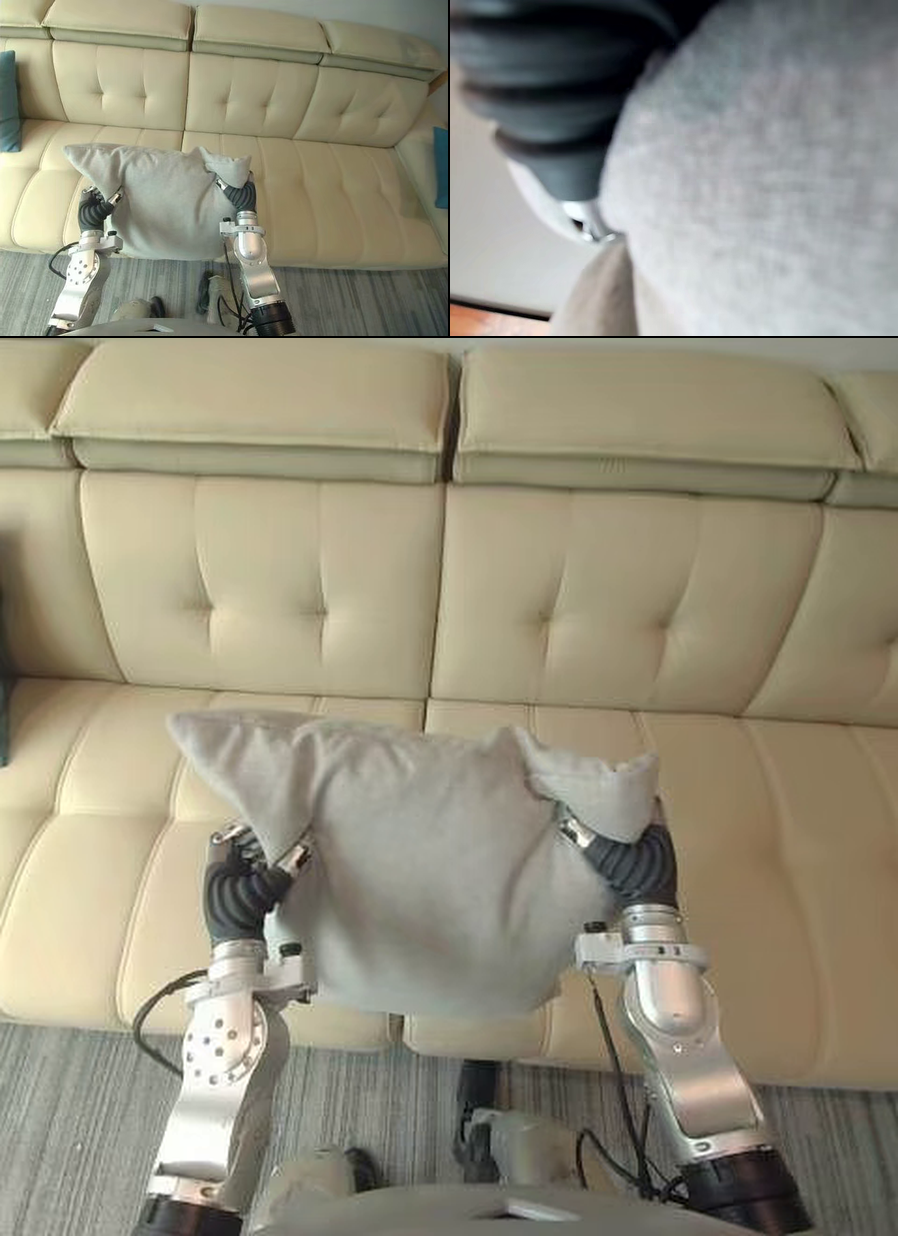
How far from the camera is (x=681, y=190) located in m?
0.060

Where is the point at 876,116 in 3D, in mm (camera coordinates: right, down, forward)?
(47, -13, 47)

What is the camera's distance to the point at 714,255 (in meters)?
0.064

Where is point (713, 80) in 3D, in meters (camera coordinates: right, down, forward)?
(0.013, -0.028, 0.062)

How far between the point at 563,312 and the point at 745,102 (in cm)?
9.7

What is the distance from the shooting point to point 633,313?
0.060 metres

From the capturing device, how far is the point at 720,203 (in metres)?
0.061

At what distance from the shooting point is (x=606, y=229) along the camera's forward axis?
0.322ft

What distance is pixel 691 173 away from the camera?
6.1cm

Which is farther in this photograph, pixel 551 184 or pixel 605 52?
pixel 551 184

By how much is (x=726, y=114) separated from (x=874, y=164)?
36 mm

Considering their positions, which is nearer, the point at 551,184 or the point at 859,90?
the point at 859,90

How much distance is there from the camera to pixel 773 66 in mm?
55

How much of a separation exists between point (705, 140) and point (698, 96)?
0.53 inches

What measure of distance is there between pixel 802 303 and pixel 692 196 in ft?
0.126

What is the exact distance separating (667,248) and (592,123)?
0.039m

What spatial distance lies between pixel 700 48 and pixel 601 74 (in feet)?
0.099

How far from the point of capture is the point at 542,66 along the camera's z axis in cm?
4.6

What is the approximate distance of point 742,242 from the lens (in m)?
0.060

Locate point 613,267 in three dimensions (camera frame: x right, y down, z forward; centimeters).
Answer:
(-1.7, 2.9, 6.7)

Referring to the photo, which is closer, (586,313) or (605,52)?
(605,52)
